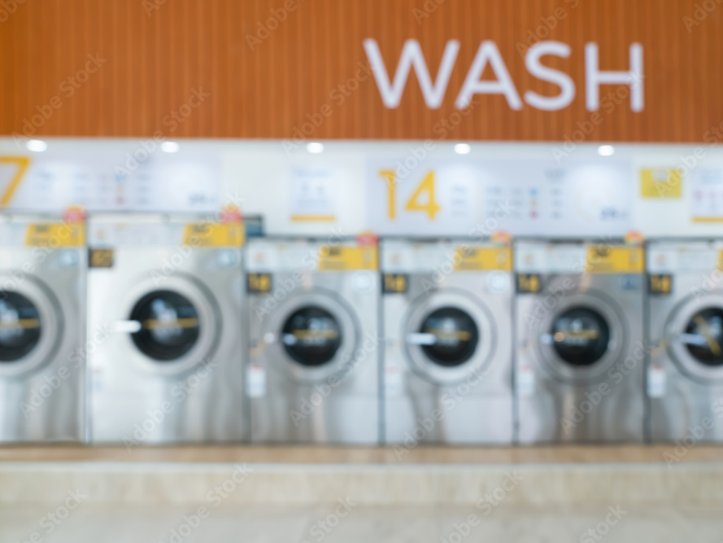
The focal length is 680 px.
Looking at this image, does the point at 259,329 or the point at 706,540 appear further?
the point at 259,329

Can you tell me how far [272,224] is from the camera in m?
5.04

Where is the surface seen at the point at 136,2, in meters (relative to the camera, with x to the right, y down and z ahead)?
(-1.44, -1.71, 4.38)

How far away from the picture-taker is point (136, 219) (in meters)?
4.21

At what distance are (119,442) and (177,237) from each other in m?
1.29

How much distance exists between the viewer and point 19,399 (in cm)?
422

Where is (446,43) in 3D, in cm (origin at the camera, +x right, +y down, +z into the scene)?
(55, -147, 439)

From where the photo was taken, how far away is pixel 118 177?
16.5 feet

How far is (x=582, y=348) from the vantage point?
4.21 m

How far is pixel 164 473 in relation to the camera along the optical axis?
3736mm

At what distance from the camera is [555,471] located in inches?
144

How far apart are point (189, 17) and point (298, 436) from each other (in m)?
2.73

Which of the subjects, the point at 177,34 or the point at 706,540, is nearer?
the point at 706,540

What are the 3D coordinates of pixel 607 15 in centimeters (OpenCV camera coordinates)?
(160, -167, 440)

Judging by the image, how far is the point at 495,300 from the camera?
4159 millimetres

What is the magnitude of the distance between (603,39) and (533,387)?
2.29m

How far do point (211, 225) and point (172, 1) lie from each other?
58.3 inches

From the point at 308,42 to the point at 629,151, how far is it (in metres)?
2.42

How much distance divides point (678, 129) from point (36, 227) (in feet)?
13.5

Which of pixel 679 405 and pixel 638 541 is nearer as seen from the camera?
pixel 638 541

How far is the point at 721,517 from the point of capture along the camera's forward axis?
11.5 ft
